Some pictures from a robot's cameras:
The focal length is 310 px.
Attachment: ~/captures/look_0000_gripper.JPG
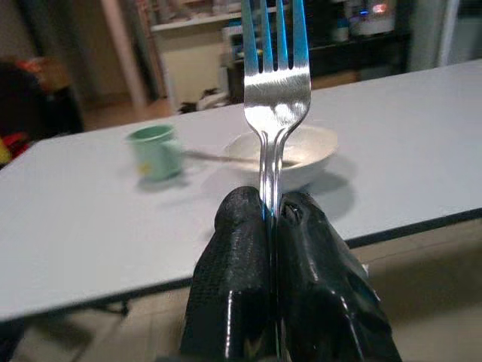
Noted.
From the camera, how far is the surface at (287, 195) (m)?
0.089 m
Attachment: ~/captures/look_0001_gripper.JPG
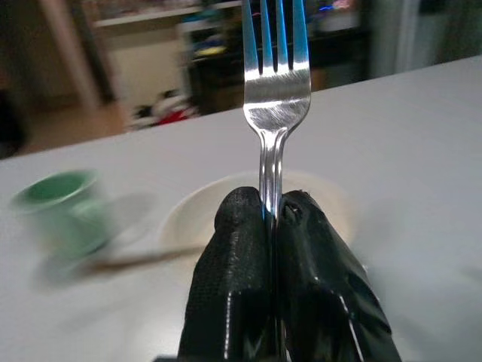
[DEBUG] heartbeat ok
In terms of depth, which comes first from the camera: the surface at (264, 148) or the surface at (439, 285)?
The surface at (264, 148)
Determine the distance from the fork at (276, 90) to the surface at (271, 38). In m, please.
0.024 m
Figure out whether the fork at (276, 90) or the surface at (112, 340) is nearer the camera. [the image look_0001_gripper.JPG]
The fork at (276, 90)
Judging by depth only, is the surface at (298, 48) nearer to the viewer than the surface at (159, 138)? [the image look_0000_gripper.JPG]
Yes
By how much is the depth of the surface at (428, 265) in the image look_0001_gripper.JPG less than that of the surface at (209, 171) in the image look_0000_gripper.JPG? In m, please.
0.244 m
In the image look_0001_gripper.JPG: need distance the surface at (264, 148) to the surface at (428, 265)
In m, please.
0.249 m
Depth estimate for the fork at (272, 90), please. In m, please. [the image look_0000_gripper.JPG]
0.117 m
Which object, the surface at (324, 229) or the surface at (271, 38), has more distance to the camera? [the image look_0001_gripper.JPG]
The surface at (271, 38)
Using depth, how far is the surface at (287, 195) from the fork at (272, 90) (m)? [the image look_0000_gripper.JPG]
0.048 m
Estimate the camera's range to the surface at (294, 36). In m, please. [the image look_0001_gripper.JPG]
0.119 m
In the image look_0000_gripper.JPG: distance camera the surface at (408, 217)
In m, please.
0.349 m
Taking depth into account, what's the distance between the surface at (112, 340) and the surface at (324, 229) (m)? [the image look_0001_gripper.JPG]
0.255 m
